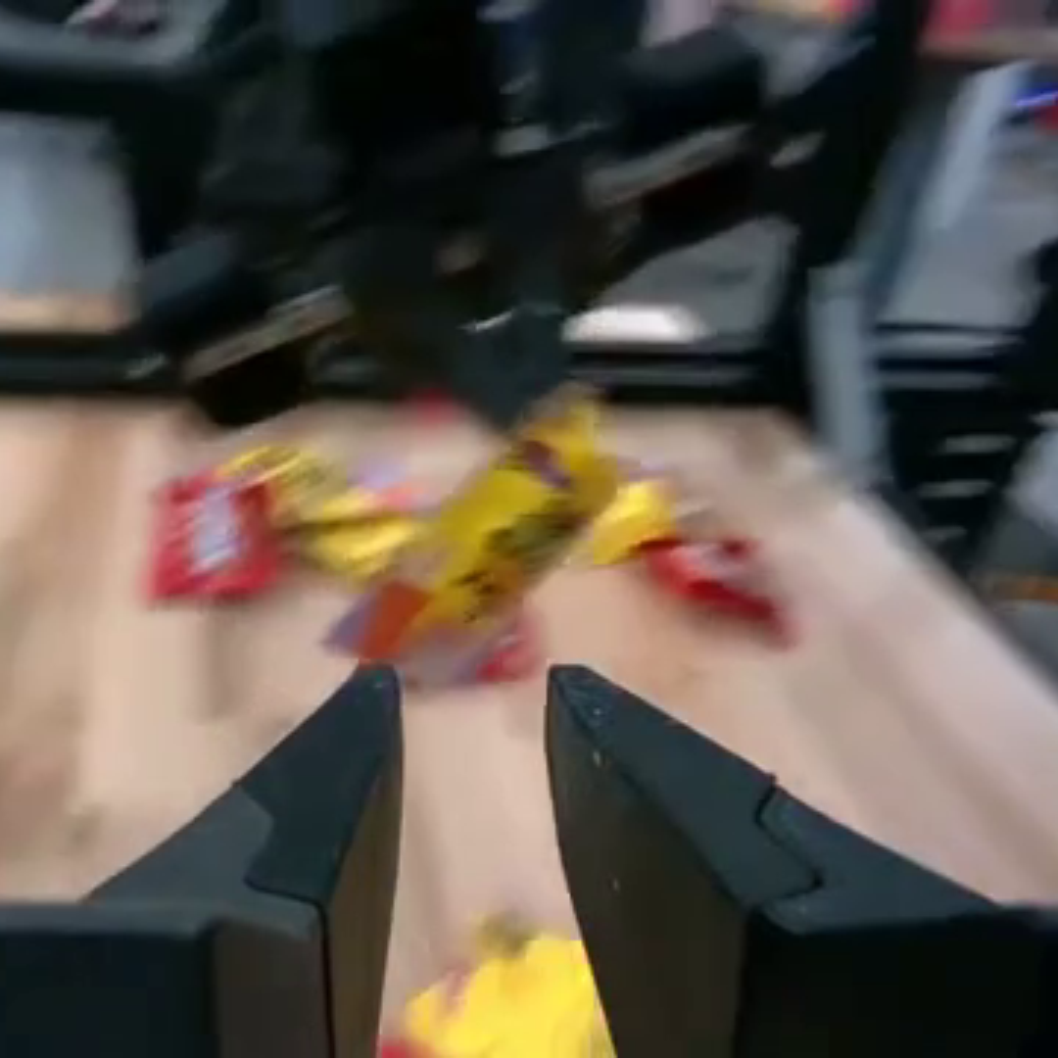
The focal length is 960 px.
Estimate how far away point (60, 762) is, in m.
0.37
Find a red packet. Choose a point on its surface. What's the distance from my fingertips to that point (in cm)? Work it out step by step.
Where the fingertips would meet: at (478, 704), depth ~ 11.0 cm
Red packet: at (216, 539), depth ~ 46.8 cm
Ahead = object depth - fingertip depth = 46.8 - 11.0 = 35.8 cm
Right of the fingertips ~ -9.6 cm
Down from the fingertips ~ -1.8 cm
Distance = sqrt(ahead**2 + right**2 + down**2) = sqrt(35.8**2 + (-9.6)**2 + (-1.8)**2) = 37.1 cm
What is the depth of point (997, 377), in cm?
72.8
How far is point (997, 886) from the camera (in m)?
0.36
